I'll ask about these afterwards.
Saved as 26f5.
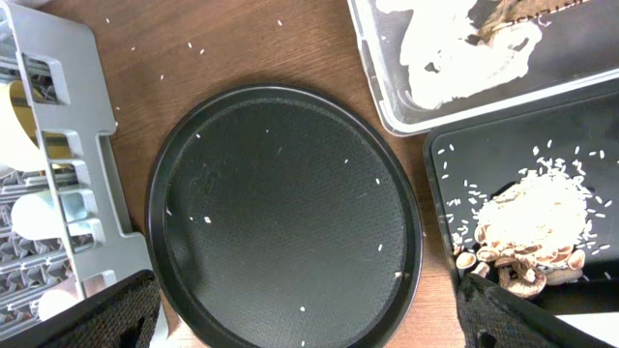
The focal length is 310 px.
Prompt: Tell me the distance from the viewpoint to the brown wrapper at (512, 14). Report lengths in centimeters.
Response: around 27.0cm

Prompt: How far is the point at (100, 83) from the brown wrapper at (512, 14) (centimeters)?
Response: around 51.5cm

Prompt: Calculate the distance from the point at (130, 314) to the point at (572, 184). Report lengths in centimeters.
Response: around 36.2cm

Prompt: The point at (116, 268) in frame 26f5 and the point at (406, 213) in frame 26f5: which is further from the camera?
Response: the point at (116, 268) in frame 26f5

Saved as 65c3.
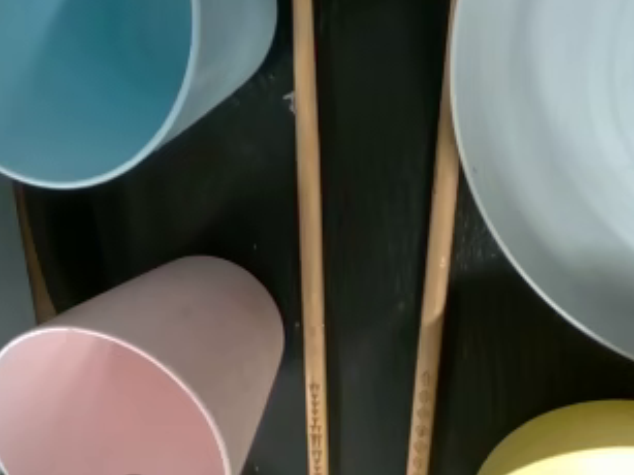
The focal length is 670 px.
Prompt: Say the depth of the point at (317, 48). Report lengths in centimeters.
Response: around 21.2cm

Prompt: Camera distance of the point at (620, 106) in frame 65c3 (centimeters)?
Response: around 19.5cm

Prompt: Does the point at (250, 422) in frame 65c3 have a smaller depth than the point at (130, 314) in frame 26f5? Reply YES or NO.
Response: NO

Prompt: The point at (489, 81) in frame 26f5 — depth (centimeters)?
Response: around 29.4cm

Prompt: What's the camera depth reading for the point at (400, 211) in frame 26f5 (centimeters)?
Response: around 33.8cm

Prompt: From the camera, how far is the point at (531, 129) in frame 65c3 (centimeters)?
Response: around 20.3cm

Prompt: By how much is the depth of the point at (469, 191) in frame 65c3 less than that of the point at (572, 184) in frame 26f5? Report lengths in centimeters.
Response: 7.6cm

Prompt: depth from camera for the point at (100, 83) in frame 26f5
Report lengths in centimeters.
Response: around 45.5cm

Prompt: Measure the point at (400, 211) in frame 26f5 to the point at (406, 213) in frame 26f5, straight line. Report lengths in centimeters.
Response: around 0.8cm

